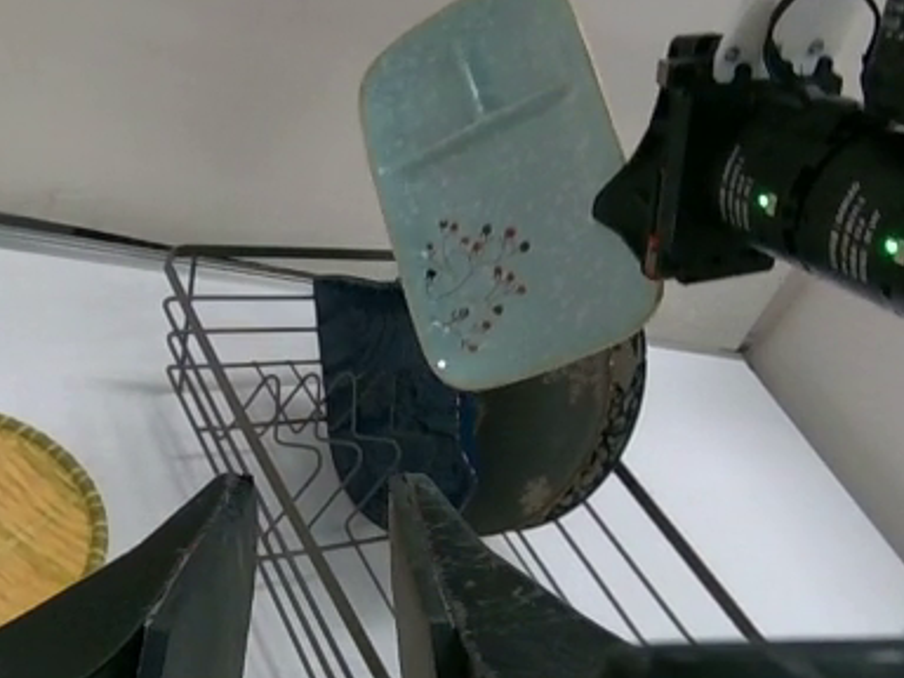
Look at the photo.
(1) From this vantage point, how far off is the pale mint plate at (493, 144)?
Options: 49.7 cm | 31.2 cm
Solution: 49.7 cm
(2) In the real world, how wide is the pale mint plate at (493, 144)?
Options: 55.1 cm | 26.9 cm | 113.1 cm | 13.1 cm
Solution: 13.1 cm
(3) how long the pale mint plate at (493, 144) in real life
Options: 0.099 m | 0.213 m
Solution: 0.213 m
